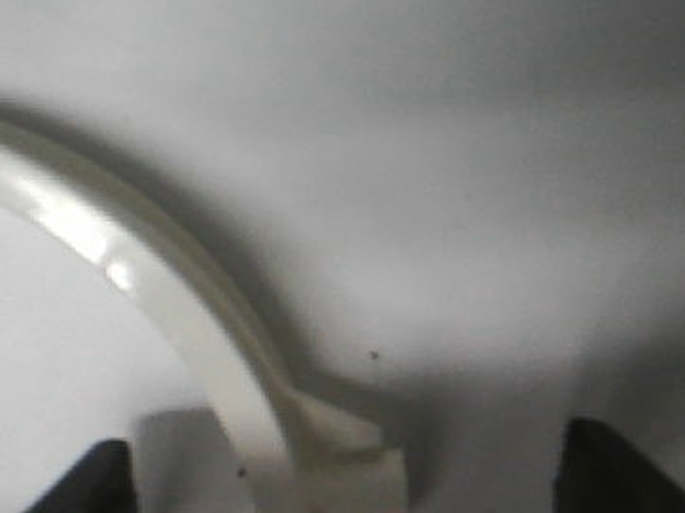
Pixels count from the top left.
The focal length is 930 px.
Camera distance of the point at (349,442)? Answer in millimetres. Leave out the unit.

125

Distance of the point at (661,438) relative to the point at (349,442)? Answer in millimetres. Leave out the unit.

46

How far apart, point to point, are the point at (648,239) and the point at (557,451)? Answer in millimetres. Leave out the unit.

33

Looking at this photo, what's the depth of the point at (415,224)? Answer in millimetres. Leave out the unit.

131

